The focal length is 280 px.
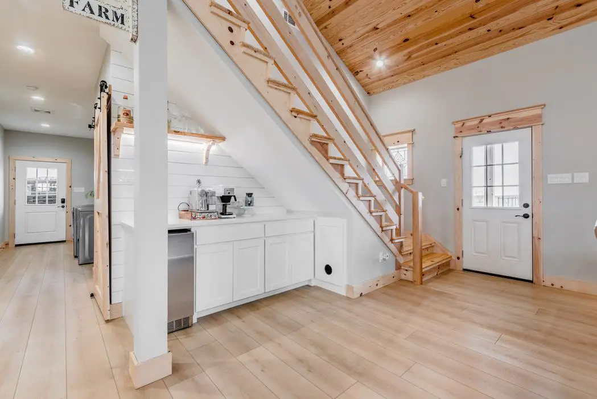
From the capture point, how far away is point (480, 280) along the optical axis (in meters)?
3.71

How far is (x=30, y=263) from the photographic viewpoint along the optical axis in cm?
461

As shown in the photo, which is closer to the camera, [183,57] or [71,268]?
[183,57]

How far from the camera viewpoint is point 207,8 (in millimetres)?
1812

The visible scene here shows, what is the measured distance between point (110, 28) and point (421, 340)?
3728 millimetres

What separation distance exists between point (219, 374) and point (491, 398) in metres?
1.55

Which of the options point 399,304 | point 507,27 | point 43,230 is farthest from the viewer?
point 43,230

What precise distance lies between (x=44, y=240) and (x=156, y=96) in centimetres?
745

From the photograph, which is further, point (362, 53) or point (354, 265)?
point (362, 53)

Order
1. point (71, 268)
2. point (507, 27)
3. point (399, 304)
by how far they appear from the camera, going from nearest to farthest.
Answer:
point (399, 304)
point (507, 27)
point (71, 268)

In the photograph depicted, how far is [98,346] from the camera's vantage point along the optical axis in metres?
2.06

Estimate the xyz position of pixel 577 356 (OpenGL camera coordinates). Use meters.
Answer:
(1.92, -1.08, -1.95)

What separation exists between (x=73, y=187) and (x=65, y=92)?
3549 mm

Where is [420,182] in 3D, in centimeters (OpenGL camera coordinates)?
(200, 29, -465)

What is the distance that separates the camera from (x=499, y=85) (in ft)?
12.5

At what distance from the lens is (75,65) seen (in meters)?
3.65

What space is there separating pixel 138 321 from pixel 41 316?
1710 millimetres

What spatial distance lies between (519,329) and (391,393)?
1.52 meters

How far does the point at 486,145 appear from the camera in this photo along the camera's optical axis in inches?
157

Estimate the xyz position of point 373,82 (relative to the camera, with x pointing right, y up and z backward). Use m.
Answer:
(1.33, 2.07, -5.04)

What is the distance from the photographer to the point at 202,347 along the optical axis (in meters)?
2.04

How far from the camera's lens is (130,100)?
267cm

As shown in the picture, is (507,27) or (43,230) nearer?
(507,27)
